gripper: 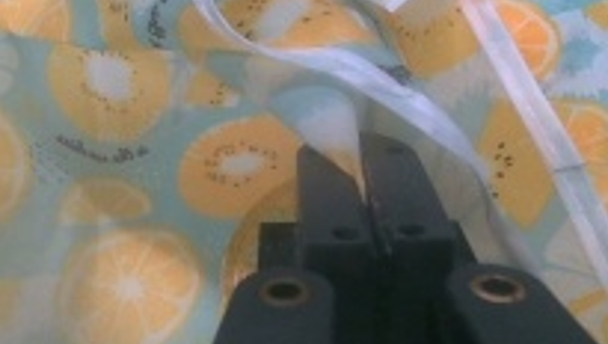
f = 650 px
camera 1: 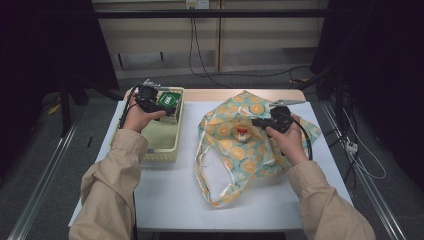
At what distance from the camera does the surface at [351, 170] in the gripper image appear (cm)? 10.4
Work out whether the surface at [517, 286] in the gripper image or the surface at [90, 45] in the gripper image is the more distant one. surface at [90, 45] in the gripper image
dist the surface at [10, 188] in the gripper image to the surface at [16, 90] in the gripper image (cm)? 3.2
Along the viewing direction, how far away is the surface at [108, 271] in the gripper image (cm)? 21.3
